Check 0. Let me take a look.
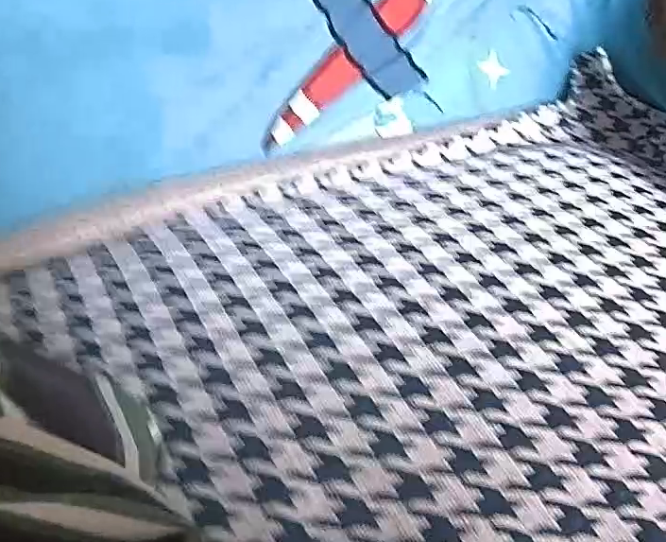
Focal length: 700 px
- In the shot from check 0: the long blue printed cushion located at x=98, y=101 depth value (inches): 15.9
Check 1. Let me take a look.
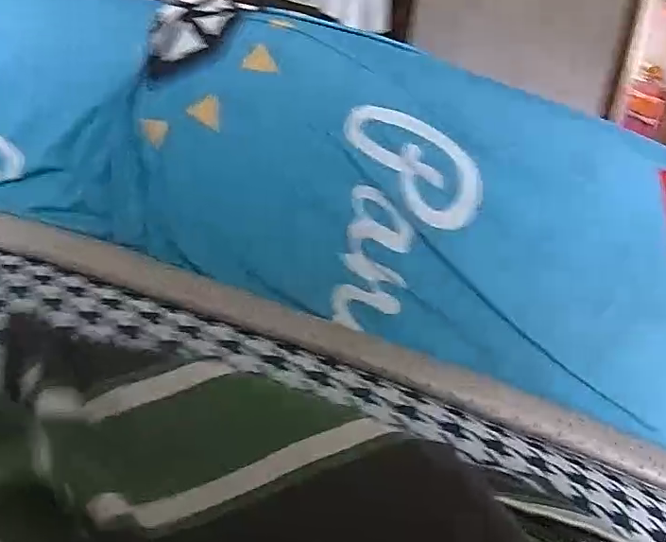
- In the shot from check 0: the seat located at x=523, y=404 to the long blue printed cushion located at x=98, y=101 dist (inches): 11.6
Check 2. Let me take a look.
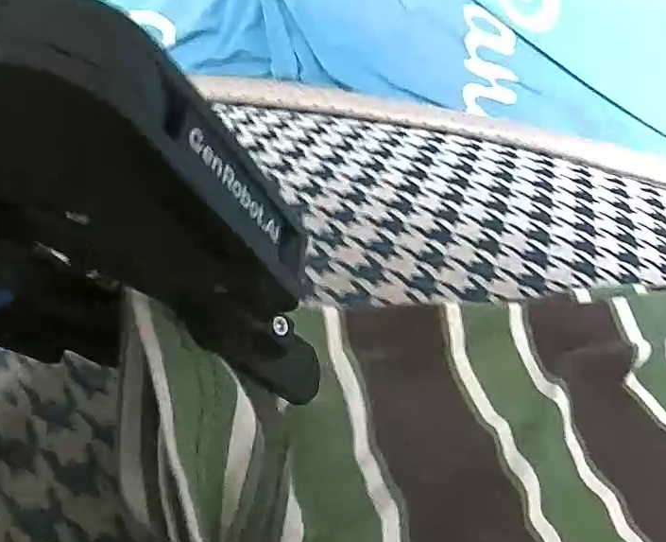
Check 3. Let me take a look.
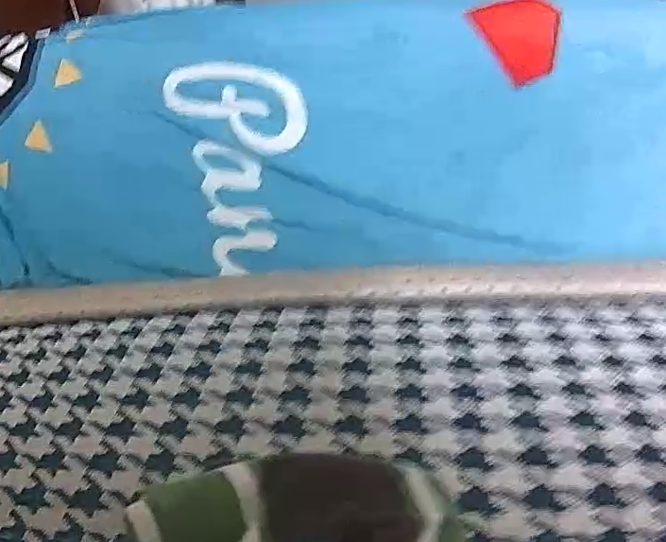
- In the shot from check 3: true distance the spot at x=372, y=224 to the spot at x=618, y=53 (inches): 7.7
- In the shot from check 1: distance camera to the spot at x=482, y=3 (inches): 148.5
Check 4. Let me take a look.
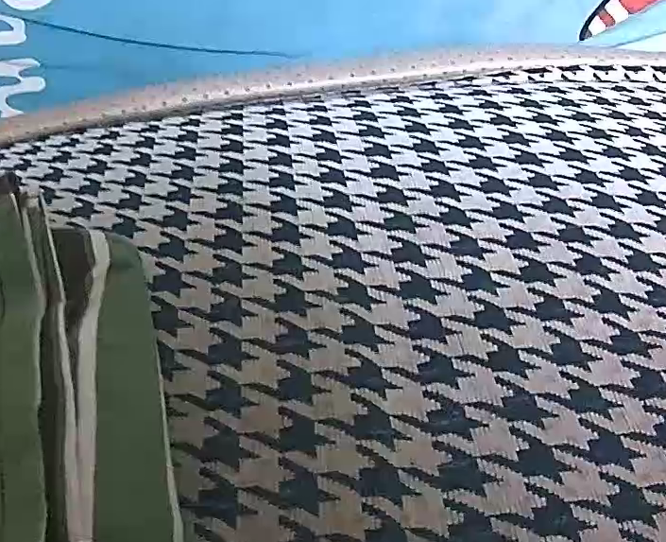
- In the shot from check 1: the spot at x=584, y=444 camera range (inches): 14.5
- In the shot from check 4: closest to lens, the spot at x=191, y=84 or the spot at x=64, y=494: spot at x=64, y=494
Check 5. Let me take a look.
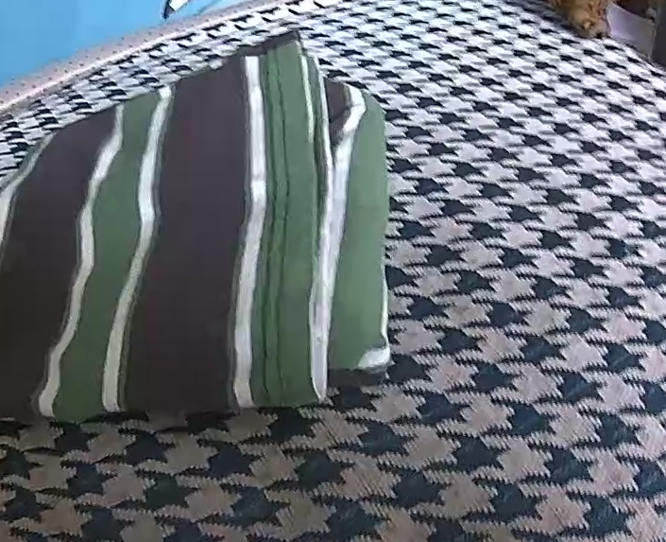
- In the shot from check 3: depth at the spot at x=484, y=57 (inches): 16.1
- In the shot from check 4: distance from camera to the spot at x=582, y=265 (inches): 11.0
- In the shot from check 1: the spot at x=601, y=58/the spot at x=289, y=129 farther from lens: spot at x=601, y=58
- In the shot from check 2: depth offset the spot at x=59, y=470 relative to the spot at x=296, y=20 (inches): -12.7
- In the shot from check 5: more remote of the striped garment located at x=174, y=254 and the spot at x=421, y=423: striped garment located at x=174, y=254
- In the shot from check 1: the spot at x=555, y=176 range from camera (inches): 15.6
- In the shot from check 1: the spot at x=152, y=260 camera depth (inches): 16.9
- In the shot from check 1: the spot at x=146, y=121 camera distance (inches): 16.8
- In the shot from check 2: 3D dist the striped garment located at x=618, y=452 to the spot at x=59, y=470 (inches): 7.3
